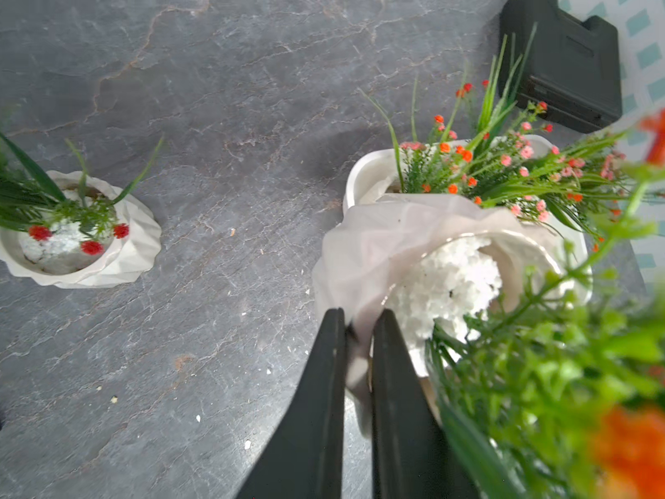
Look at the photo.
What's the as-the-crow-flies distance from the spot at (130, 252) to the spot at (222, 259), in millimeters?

92

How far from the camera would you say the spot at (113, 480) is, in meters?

0.268

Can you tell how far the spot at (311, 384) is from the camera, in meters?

0.067

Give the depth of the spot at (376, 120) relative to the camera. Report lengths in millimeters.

477

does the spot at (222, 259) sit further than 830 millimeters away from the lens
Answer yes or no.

no

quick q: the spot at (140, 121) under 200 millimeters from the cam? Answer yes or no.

no

